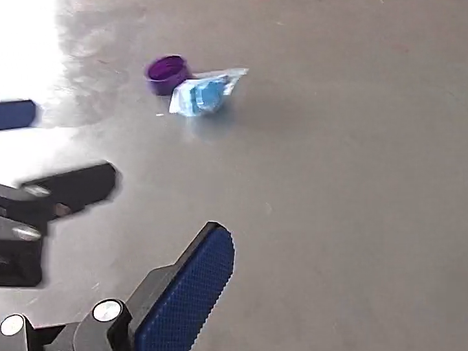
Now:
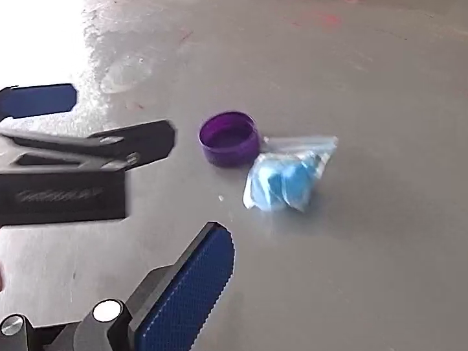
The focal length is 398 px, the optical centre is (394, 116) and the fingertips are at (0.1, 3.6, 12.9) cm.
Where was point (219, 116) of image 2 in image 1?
[165, 58]
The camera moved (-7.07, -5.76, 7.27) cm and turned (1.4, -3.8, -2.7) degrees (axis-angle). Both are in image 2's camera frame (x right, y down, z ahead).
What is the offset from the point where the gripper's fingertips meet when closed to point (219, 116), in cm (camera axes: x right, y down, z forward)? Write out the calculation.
Same point in image 1: (165, 58)
Lens distortion: too large to triangulate
Depth by eye ≈ 29.5 cm
Right of the camera ≈ -14.0 cm
Down from the camera ≈ 0.0 cm
Offset = (right, down, depth) − fingertips = (-14.0, 0.0, 29.5) − (0.1, 3.6, 12.9) = (-14.1, -3.6, 16.6) cm
Between the fingers? no
